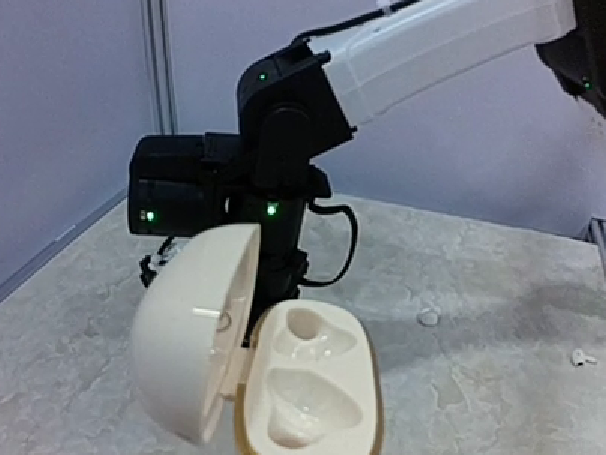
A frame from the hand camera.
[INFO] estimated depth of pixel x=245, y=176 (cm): 34.0
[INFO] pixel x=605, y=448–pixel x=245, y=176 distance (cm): 39.3
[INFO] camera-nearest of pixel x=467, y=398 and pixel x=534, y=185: pixel x=467, y=398
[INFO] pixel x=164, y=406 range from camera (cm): 7.6
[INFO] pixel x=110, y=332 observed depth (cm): 50.9
